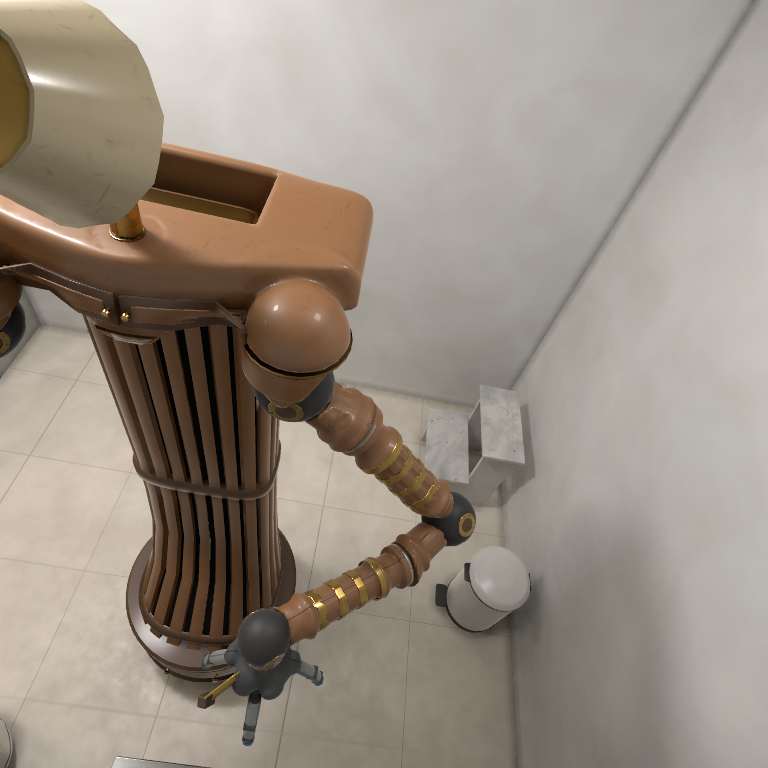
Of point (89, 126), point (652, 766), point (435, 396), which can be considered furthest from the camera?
point (435, 396)

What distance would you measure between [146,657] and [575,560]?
1628 mm

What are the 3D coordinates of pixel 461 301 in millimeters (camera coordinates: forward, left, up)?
(2371, -360, 384)

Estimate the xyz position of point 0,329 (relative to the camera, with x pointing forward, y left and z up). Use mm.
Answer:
(733, 552, 78)

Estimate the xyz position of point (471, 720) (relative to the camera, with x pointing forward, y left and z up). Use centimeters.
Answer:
(199.4, -34.2, -131.6)

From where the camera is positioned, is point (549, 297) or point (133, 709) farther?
point (549, 297)

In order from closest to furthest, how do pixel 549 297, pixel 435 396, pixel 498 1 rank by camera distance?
pixel 498 1, pixel 549 297, pixel 435 396

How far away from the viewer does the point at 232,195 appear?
0.869 meters

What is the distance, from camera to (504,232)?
2072 millimetres

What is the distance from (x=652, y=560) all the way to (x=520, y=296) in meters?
1.274

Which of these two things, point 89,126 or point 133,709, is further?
point 133,709

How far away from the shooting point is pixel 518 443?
7.373 feet

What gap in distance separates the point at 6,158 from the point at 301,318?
326mm

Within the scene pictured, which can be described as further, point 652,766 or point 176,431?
point 652,766

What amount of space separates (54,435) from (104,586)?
0.794 m

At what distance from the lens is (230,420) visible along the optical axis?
109.0cm

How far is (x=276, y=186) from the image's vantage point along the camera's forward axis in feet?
2.632

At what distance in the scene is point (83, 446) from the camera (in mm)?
2386

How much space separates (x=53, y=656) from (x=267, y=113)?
2111mm

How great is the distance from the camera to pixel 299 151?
74.52 inches

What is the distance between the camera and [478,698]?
2046 mm

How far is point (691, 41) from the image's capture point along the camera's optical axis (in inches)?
59.88

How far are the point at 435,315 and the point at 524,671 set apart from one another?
5.131ft
